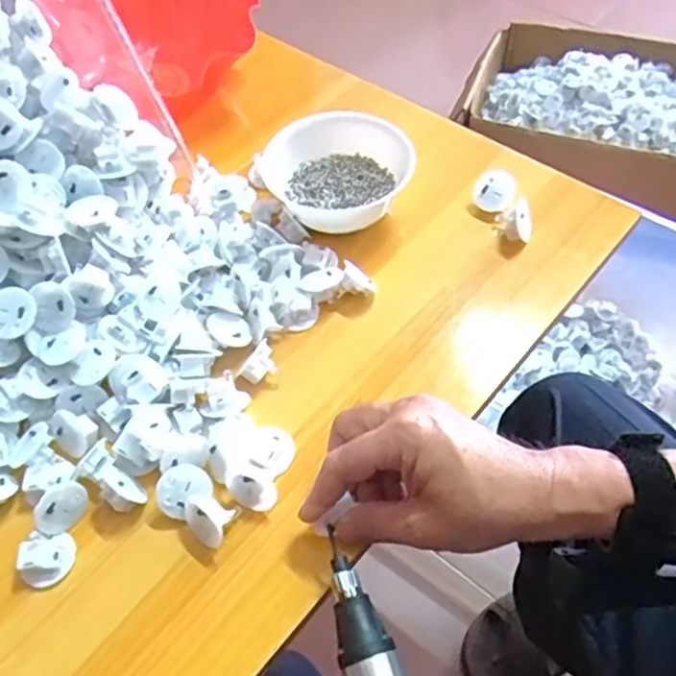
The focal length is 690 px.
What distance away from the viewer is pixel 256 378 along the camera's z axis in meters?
0.47

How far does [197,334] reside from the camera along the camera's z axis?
477 mm

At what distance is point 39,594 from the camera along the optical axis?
1.314ft

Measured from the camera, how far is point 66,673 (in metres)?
0.38

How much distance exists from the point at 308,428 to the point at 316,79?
37.7 cm

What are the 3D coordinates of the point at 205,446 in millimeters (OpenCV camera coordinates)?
(-83, 68, 430)

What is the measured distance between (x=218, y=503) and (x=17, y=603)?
126 millimetres

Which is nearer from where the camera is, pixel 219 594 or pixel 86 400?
pixel 219 594

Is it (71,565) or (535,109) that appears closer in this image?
(71,565)

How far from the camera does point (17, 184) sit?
44.7cm

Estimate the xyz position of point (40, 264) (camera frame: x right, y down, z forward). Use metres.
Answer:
(-0.198, -0.049, 0.458)

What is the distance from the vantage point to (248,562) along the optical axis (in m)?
0.41

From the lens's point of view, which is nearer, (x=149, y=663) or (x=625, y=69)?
(x=149, y=663)

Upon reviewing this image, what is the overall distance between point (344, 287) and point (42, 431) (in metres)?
0.23

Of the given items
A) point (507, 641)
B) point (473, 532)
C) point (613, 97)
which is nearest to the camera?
point (473, 532)

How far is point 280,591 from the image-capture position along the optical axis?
15.64 inches

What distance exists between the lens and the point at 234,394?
46.1cm

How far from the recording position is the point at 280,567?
0.41 metres

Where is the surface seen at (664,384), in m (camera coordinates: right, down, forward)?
(0.452, 0.064, 0.950)

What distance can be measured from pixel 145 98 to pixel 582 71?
88.8 centimetres

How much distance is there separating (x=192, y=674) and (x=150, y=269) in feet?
0.87

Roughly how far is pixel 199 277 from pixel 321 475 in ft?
0.64

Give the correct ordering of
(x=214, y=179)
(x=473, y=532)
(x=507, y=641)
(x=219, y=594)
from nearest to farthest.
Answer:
(x=473, y=532), (x=219, y=594), (x=214, y=179), (x=507, y=641)
